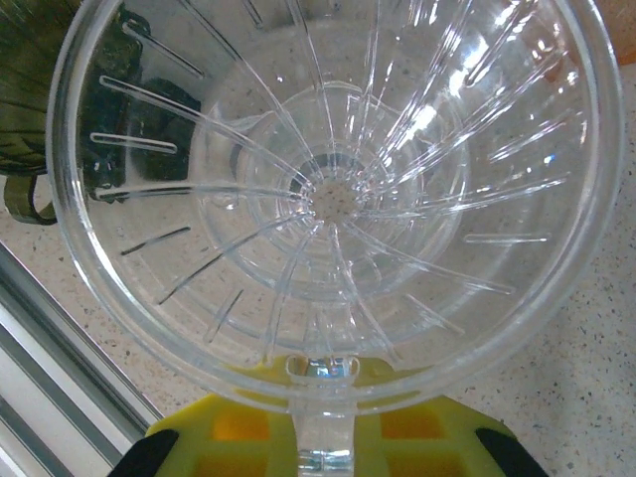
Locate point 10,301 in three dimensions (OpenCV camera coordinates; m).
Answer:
(-0.203, 0.039, 0.253)

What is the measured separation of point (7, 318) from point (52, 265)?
4.4cm

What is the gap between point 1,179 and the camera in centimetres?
25.7

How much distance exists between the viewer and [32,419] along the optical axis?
9.55 inches

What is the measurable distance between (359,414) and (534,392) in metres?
0.217

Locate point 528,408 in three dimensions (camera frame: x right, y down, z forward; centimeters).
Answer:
(12.8, 10.2, 23.6)

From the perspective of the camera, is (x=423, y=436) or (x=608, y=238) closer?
(x=423, y=436)

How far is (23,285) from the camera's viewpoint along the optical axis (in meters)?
0.254

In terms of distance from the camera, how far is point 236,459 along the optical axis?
0.058 metres

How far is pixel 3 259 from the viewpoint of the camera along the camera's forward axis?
0.843 ft

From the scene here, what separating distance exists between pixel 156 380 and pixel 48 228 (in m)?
0.125

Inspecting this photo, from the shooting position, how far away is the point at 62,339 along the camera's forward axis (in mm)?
249

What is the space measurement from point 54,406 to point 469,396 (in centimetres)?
26.0

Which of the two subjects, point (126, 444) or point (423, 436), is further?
point (126, 444)

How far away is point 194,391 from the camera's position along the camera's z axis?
242 millimetres

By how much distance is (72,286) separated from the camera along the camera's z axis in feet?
0.827
